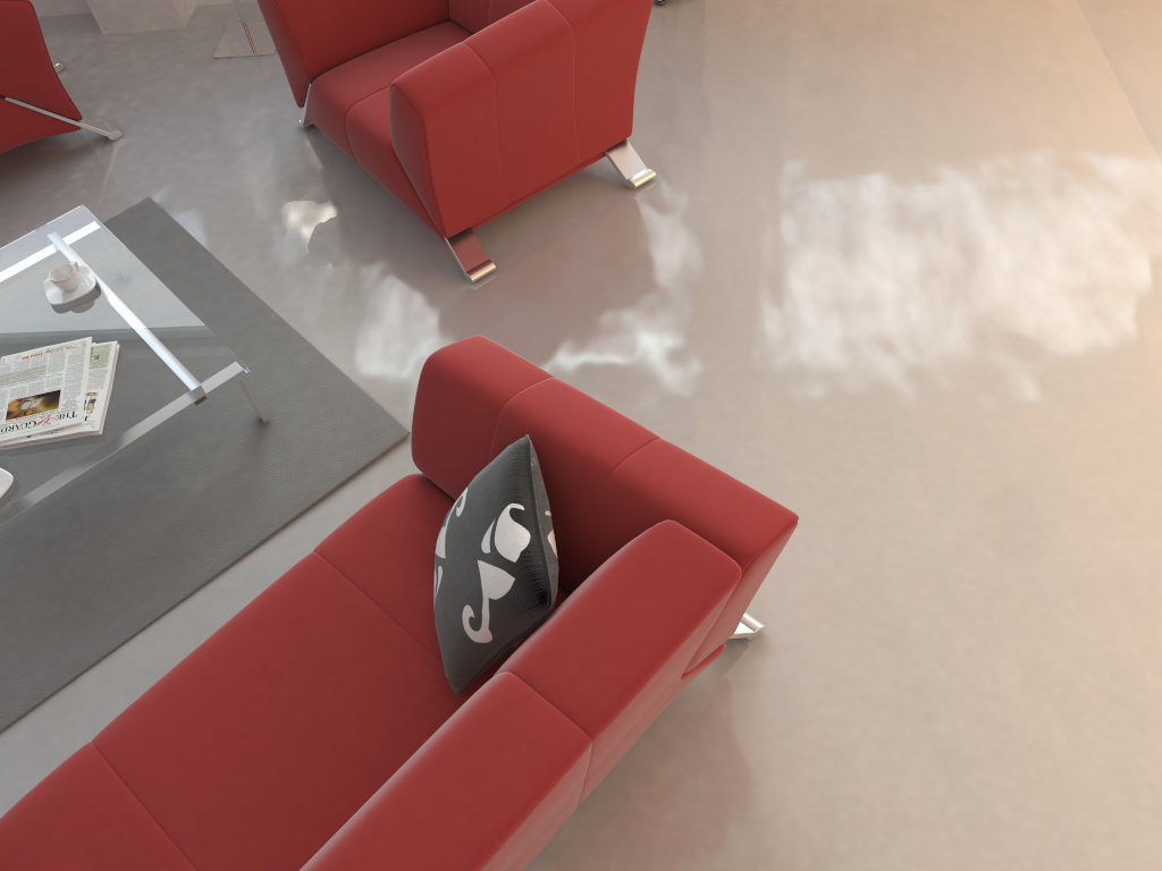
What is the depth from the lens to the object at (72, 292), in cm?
310.6
